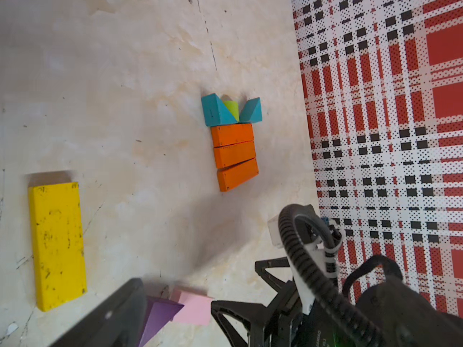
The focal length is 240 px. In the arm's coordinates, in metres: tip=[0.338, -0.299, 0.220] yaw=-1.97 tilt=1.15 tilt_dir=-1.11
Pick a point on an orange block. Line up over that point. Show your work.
Orange block: at (237, 174)
Going straight down, the gripper lands at: (74, 263)
Offset right in the picture ~ 0.200 m
Offset up in the picture ~ 0.106 m
Picture right, in the arm's axes = (cos(yaw), sin(yaw)) = (cos(-1.97), sin(-1.97)) = (-0.389, -0.921)
Picture up, in the arm's axes = (-sin(yaw), cos(yaw)) = (0.921, -0.389)
Move = offset right * picture right + offset up * picture up = 0.200 * (-0.389, -0.921) + 0.106 * (0.921, -0.389) = (0.020, -0.225) m
Goal = tip + move = (0.338, -0.299) + (0.020, -0.225) = (0.358, -0.524) m
Distance to move = sqrt(0.020**2 + (-0.225)**2) = 0.226 m
Lined up before moving (within 0.02 m)? 0.226 >= 0.02, so no
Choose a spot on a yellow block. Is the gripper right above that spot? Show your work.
Yellow block: at (54, 201)
Going straight down, the gripper lands at: (74, 263)
Offset right in the picture ~ -0.022 m
Offset up in the picture ~ 0.045 m
Picture right, in the arm's axes = (cos(yaw), sin(yaw)) = (cos(-1.97), sin(-1.97)) = (-0.389, -0.921)
Picture up, in the arm's axes = (-sin(yaw), cos(yaw)) = (0.921, -0.389)
Move = offset right * picture right + offset up * picture up = -0.022 * (-0.389, -0.921) + 0.045 * (0.921, -0.389) = (0.050, 0.003) m
Goal = tip + move = (0.338, -0.299) + (0.050, 0.003) = (0.388, -0.296) m
Distance to move = sqrt(0.050**2 + 0.003**2) = 0.050 m
Lined up (within 0.02 m)? 0.050 >= 0.02, so no
